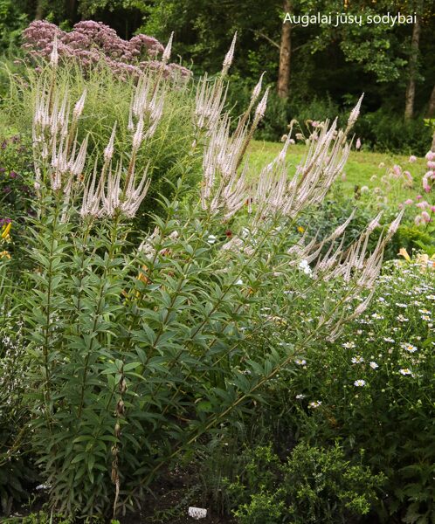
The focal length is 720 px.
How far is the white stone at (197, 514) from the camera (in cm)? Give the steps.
Edges: (187, 511), (207, 515)
Physical span ≈ 8.7 cm
Span in pixels = √((207 − 187)² + (515 − 511)²) = 20 px
Depth = focal length × physical span ÷ span in pixels = 720 × 8.7 ÷ 20 = 313.2 cm
